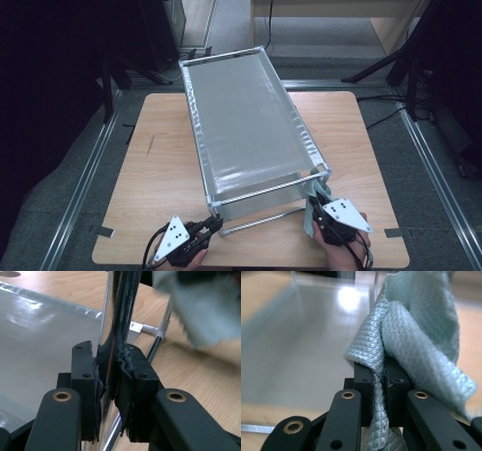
Operator: Which of the surface at (x=112, y=315) or the cloth at (x=205, y=299) is the shorter distance from the camera?
Robot: the surface at (x=112, y=315)
Operator: is the camera less than 4 centimetres away from the surface at (x=131, y=424)
Return a boolean.
Robot: false
Operator: I'd like the distance from the camera to the surface at (x=71, y=296). Give it in centimetres.
Robot: around 43 centimetres
Operator: depth of the surface at (x=101, y=382)
Give it in centimetres.
Robot: around 9 centimetres
